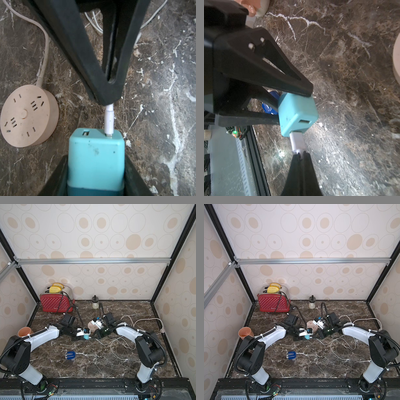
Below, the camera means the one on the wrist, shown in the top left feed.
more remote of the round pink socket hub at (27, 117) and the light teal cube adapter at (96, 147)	round pink socket hub
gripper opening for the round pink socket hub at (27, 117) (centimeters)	10
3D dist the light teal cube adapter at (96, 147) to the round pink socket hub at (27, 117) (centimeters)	16
